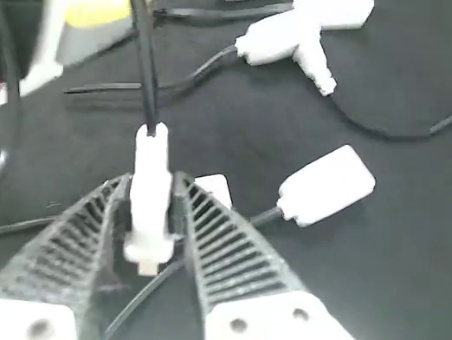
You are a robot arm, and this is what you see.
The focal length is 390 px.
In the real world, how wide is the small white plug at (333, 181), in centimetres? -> 3.1 centimetres
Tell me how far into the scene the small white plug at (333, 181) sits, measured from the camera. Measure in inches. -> 9.1 inches
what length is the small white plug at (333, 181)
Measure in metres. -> 0.056 metres
